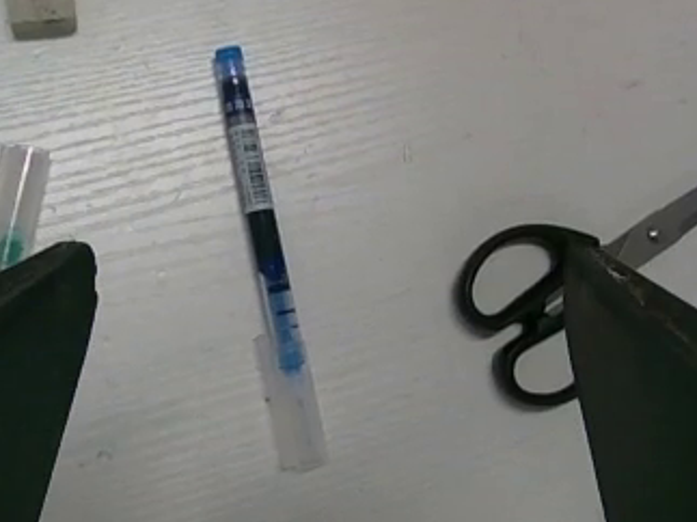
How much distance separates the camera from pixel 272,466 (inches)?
11.1 inches
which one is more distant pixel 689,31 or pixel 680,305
pixel 689,31
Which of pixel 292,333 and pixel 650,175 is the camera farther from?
pixel 650,175
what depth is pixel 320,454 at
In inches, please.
11.3 inches
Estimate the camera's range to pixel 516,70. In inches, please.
12.7 inches
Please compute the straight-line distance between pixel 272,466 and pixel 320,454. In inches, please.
0.6 inches
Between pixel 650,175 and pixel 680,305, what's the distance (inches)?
9.4 inches
